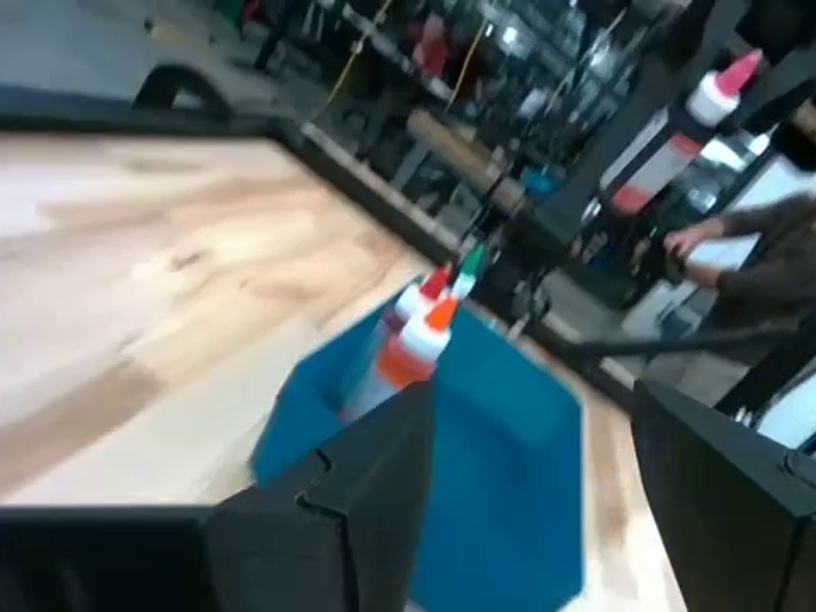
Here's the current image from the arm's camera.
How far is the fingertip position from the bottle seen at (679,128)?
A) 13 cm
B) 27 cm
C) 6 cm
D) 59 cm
B

